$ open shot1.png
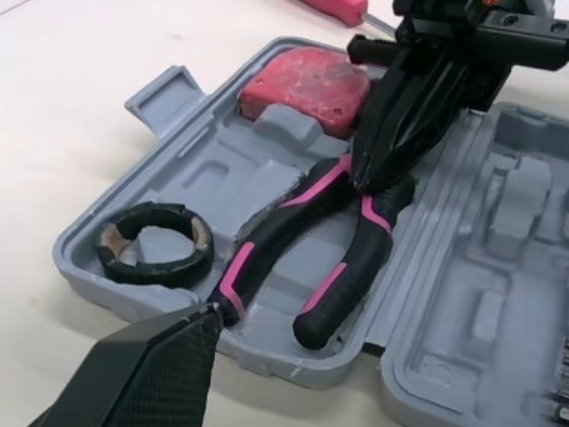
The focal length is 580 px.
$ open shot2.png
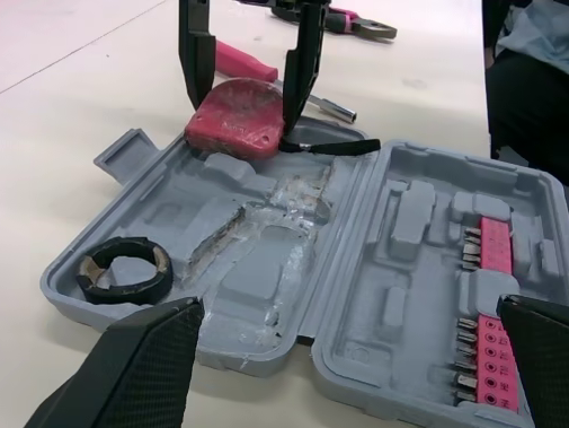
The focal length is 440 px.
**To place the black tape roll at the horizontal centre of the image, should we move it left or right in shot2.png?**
right

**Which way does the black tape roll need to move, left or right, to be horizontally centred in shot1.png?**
right

